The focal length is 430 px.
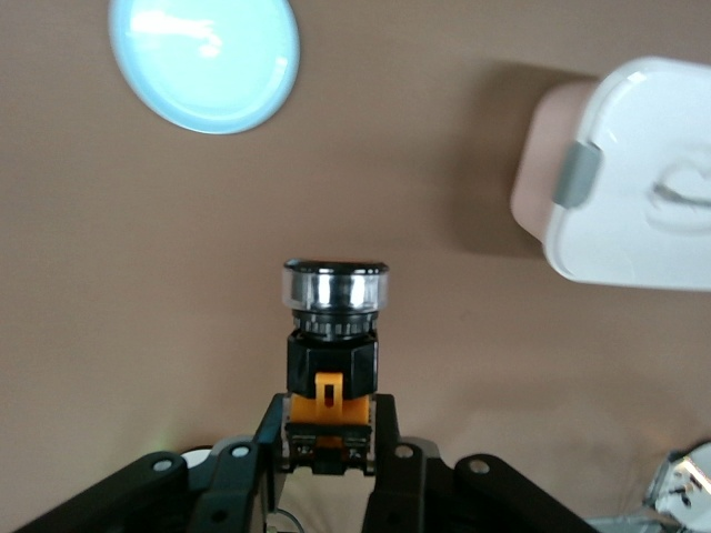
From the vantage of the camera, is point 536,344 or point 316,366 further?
point 536,344

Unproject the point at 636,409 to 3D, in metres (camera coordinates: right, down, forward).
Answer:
(0.549, 0.274, 0.846)

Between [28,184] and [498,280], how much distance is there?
0.63 meters

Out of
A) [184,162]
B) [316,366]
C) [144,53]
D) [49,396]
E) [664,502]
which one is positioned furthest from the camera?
[664,502]

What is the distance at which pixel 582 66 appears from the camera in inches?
21.80

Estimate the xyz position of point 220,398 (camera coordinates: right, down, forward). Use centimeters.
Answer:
(-21.4, 19.6, 66.4)

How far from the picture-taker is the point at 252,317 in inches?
24.29

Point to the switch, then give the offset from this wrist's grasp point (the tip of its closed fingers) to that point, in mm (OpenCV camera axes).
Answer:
(333, 333), offset (3, -44, -36)

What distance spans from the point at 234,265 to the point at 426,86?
33.8 cm

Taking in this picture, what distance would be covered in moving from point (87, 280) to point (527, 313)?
64.6 cm

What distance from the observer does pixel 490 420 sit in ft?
2.58

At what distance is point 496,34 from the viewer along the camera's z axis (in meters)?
0.52

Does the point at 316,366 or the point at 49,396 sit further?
the point at 49,396

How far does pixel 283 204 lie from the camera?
22.02 inches

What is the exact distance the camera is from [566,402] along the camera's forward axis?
2.637 ft

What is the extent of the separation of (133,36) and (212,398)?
492 mm

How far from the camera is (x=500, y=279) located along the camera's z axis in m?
0.66

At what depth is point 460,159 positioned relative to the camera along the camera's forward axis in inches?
22.70
